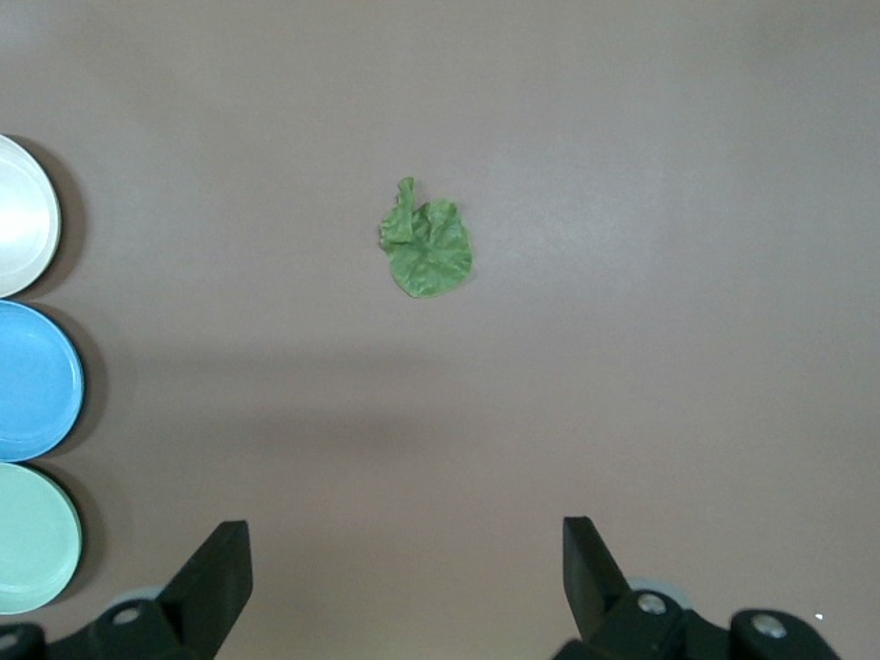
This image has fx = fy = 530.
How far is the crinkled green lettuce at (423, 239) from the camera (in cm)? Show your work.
Physical size ≈ 14.0 cm
Edges: (401, 179), (444, 292)
Size in the image = √((444 − 401)² + (292 − 179)²) = 121 px
Depth = focal length × physical size ÷ size in the image = 530 × 14.0 ÷ 121 = 61.3 cm
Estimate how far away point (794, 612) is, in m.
0.66
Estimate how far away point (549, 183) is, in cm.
61.5
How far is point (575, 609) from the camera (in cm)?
13.2
